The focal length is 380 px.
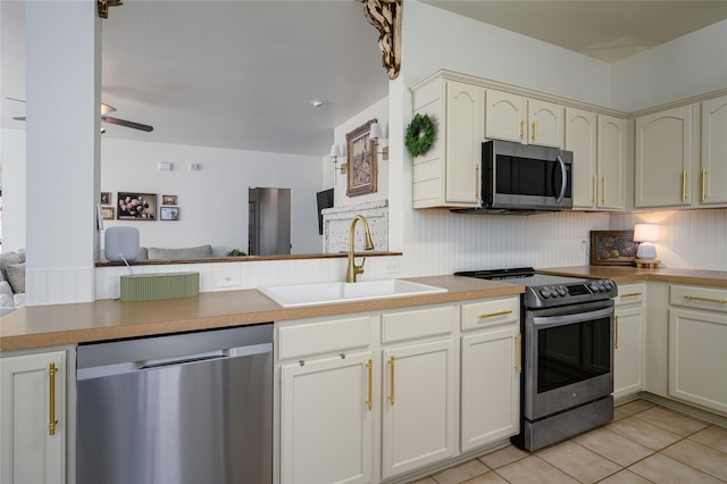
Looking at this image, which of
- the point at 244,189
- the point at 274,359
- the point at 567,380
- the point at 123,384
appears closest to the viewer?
the point at 123,384

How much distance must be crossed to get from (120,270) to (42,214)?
0.37 meters

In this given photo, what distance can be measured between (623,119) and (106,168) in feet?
21.0

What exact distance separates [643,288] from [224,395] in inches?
107

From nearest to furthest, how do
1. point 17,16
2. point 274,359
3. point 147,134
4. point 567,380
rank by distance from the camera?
point 274,359
point 567,380
point 17,16
point 147,134

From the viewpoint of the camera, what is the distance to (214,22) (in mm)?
2662

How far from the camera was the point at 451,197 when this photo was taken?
2.19m

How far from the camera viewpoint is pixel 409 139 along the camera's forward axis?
7.68 feet

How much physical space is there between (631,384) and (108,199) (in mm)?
6580

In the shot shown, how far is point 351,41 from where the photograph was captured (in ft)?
9.63

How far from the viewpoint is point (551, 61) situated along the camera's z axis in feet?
10.1

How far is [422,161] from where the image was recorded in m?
2.34

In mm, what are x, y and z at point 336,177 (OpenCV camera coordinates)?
(-384, -924, 5523)

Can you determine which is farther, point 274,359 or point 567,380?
point 567,380

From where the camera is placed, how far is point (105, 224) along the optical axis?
5797mm

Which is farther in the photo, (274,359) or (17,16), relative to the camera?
(17,16)

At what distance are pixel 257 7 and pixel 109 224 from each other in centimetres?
471

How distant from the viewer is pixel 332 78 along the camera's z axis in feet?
12.0

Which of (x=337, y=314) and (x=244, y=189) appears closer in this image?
(x=337, y=314)

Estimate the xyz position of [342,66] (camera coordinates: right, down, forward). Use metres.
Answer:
(-0.18, -1.54, 3.37)

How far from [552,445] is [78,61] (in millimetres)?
2988

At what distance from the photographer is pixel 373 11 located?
7.79 feet

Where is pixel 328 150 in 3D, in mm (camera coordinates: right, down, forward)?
(-591, -1559, 6539)
